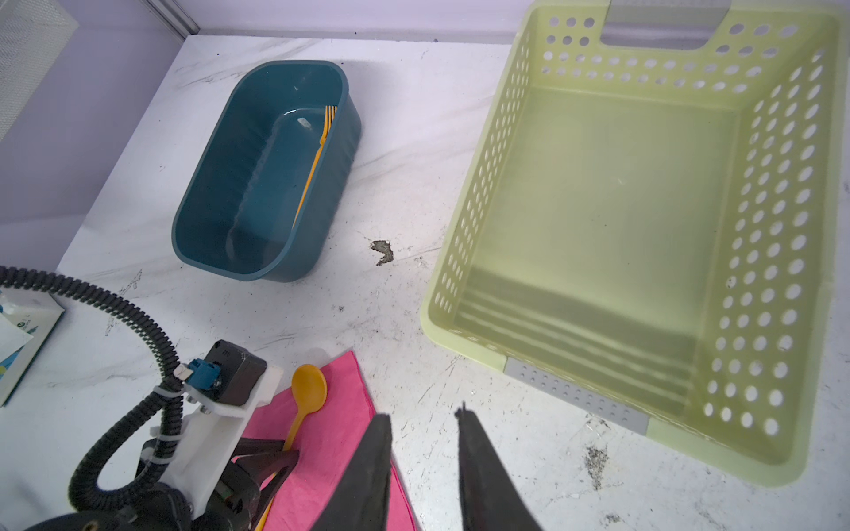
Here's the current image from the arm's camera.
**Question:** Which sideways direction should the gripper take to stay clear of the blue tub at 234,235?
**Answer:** right

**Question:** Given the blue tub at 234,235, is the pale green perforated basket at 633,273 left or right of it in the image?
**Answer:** right

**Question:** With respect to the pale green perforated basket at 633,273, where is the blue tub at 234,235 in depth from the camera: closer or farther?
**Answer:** farther

